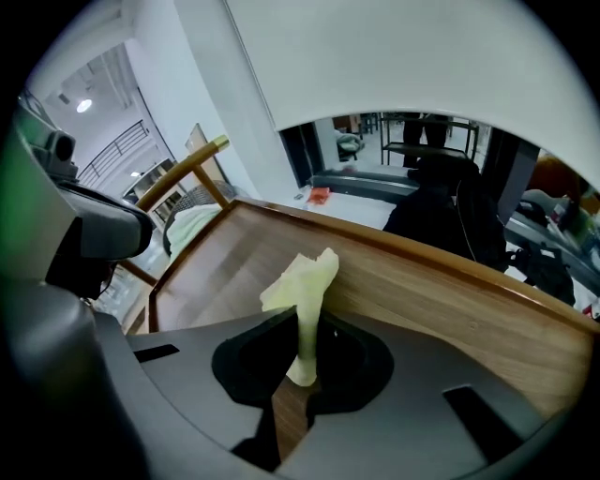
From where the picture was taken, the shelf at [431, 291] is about 0.08 metres away.
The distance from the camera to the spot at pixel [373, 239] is 0.12 metres.
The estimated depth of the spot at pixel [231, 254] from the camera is 0.19 metres.
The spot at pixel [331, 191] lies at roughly 0.73 metres from the camera.
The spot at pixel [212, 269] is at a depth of 0.19 metres.
